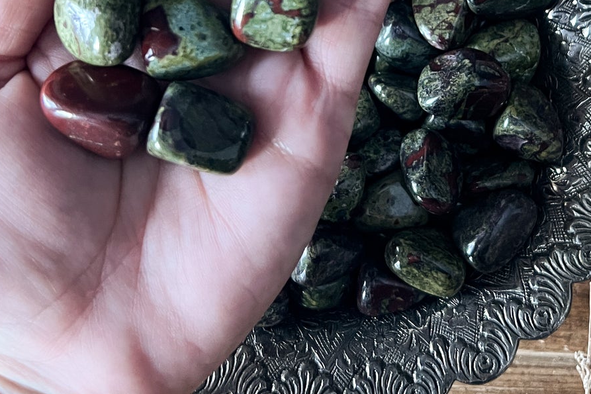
### Please verify whether the lens is less than 7in from the ornate metal tray near 570,189.
(1) No (2) Yes
(1) No

### From the viewpoint of this shot, is the mossy green tumbled stone near 201,128 under 6.1in away?
(1) No (2) Yes
(1) No

### What's the camera's distance to the dark red tumbled stone near 100,106?
(1) 12.0in (2) 5.9in (3) 24.5in (4) 50.0in
(1) 12.0in

### How far would I have to move to get from the ornate metal tray near 570,189 to the dark red tumbled stone near 100,106 in a straight line?
(1) 4.8in (2) 2.5in
(1) 4.8in

